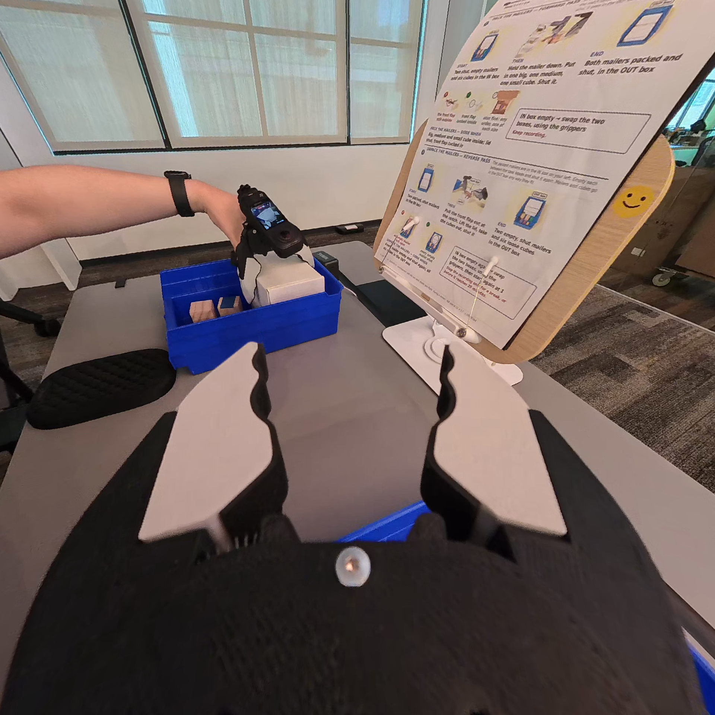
Operator: How much more remote from the camera is pixel (78,42) than pixel (587,14)?
A) 1.6 meters B) 2.7 meters
Robot: A
Operator: How much more remote from the camera is pixel (317,44) than pixel (705,389)?
A) 0.9 meters B) 1.4 meters
Robot: A
Operator: How much more remote from the camera is pixel (123,197) than pixel (510,175)? No need to be exact.
Robot: 0.1 meters.
Operator: Say the depth of pixel (350,44).
A) 2.5 meters B) 6.4 meters C) 1.5 meters D) 4.0 meters
Robot: A
Operator: Report the point-to-point distance between pixel (123,197) and pixel (587,14).
A) 0.3 meters B) 0.6 meters
Robot: B
Operator: how far away is pixel (317,44) from pixel (705,389)
A) 1.7 meters B) 3.5 meters C) 7.0 meters D) 0.9 meters
Robot: B
